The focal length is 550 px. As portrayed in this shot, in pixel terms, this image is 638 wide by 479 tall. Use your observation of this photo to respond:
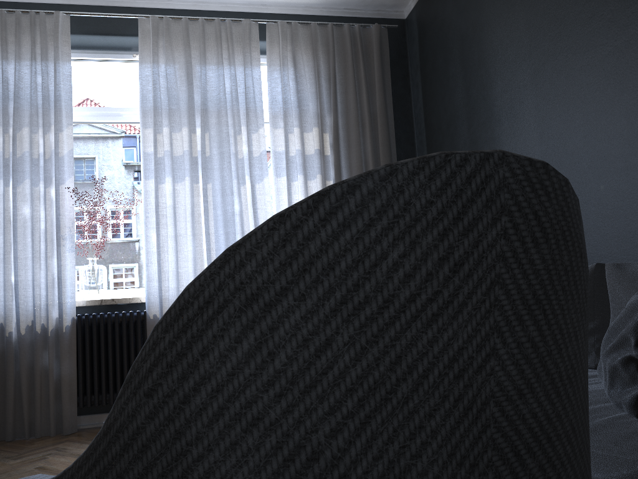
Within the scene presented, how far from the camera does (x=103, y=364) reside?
3.58m

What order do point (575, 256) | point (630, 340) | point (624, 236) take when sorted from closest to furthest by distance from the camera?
point (575, 256) → point (630, 340) → point (624, 236)

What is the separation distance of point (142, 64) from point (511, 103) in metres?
2.46

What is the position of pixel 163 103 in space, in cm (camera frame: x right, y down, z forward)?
(-108, -100, 383)

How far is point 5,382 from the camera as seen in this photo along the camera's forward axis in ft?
11.3

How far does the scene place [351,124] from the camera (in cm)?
406

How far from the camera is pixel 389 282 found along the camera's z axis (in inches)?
14.1

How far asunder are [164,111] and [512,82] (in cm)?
227

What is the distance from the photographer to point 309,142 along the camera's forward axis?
3959 millimetres

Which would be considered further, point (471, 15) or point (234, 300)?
point (471, 15)

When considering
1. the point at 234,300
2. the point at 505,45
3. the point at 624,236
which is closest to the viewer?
the point at 234,300

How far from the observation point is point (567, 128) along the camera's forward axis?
8.44 feet

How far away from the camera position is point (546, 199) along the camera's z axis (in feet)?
1.32

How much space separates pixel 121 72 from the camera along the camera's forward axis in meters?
4.17

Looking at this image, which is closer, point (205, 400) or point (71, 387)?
point (205, 400)

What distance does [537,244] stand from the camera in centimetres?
40

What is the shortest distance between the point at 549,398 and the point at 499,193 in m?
0.17

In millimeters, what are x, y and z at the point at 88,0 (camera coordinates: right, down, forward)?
(-1653, -1769, 3955)

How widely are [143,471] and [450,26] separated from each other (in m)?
3.82

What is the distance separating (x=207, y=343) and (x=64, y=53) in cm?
398

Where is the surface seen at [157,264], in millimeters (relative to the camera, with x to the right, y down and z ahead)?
(-1066, 109, 3655)

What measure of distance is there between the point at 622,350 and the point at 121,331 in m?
3.20

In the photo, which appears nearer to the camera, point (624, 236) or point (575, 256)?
point (575, 256)
